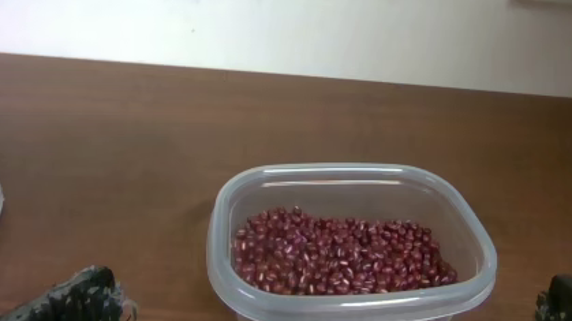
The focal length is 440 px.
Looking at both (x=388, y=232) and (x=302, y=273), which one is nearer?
(x=302, y=273)

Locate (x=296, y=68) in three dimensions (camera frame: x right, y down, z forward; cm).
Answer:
(1.7, -12.8, 61.5)

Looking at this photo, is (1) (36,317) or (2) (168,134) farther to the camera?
(2) (168,134)

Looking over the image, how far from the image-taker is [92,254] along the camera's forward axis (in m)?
0.330

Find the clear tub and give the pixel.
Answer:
(352, 294)

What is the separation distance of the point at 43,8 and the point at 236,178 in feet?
1.428

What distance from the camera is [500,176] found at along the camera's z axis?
0.446 meters

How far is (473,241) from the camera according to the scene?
260mm

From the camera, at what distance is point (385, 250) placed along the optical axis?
0.959 feet

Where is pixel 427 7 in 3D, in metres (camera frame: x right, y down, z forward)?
(0.192, -0.206, 0.568)

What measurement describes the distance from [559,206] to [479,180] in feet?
0.256

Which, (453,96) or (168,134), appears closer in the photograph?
(168,134)

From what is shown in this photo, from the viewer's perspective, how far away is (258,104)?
542 mm

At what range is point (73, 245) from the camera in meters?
0.336

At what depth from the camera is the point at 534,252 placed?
1.162 ft

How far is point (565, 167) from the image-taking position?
47.1 cm

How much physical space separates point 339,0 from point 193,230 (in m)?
0.363

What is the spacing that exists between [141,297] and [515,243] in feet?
0.964
